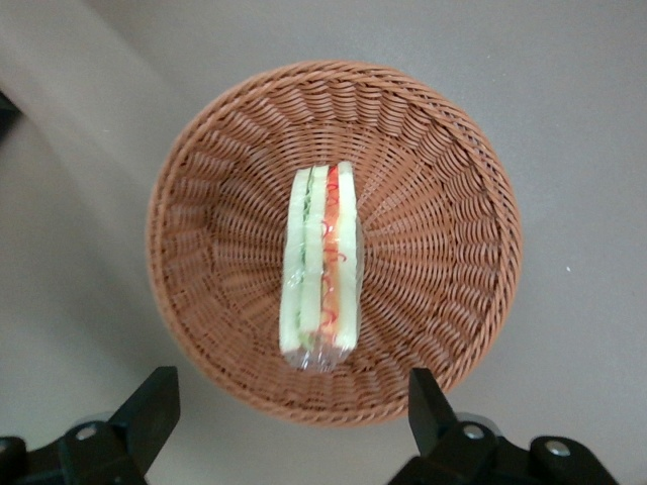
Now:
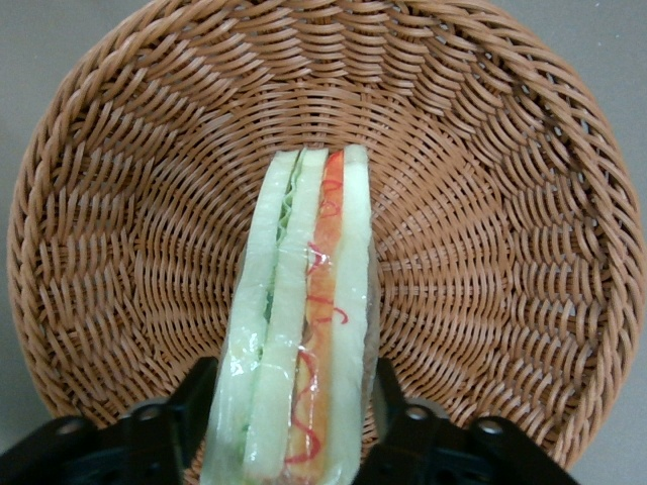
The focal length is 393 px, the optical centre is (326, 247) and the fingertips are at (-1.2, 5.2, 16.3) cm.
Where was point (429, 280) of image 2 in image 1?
[399, 240]
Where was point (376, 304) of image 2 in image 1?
[361, 251]
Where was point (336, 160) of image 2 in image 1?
[333, 171]
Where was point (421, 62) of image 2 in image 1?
[378, 108]
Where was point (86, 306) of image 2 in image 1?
[188, 276]
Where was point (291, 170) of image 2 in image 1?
[308, 180]
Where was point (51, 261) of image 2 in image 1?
[169, 249]
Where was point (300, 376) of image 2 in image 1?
[323, 287]
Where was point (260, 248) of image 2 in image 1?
[295, 226]
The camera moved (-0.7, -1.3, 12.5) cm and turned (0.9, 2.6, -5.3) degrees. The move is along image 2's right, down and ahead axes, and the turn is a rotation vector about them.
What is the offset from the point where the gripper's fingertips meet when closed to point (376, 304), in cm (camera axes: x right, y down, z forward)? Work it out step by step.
Match in image 1: (361, 251)
Lens distortion: small
Corrected for the turn = (361, 251) rotated by (-0.9, -2.6, 5.3) degrees = (342, 260)
Parallax in y = 260 - 304 = -44 px
Pixels from centre = 260 - 247 = 13 px
Depth = (focal length * move down - pixels from centre * move ahead) / parallax = (393 * (-1.3) - 13 * 12.5) / (-44) = (-510.9 - 162.5) / (-44) = -673.4 / (-44) = 15.3 cm
Right of the camera = (x - centre x) * depth / focal length = (376 - 326) * 15.3 / 393 = 1.9 cm
Down from the camera = (y - centre y) * depth / focal length = (304 - 247) * 15.3 / 393 = 2.2 cm
From the fingertips = (right, down, depth) - fingertips = (1.9, 2.2, 15.3) - (-1.2, 5.2, 16.3) = (3.1, -3.0, -1.0) cm
Between the fingers? no
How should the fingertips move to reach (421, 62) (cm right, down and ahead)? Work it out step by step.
Match in image 1: (378, 108)
Lens distortion: small
Corrected for the turn = (378, 108) rotated by (-0.9, -2.6, 5.3) degrees = (372, 120)
Parallax in y = 120 - 62 = 58 px
Pixels from centre = 120 - 247 = -127 px
Depth = (focal length * move down - pixels from centre * move ahead) / parallax = (393 * (-1.3) - (-127) * 12.5) / 58 = (-510.9 - (-1587.5)) / 58 = 1076.6 / 58 = 18.6 cm
Right of the camera = (x - centre x) * depth / focal length = (421 - 326) * 18.6 / 393 = 4.5 cm
Down from the camera = (y - centre y) * depth / focal length = (62 - 247) * 18.6 / 393 = -8.8 cm
From the fingertips = (right, down, depth) - fingertips = (4.5, -8.8, 18.6) - (-1.2, 5.2, 16.3) = (5.7, -14.0, 2.3) cm
Between the fingers? no
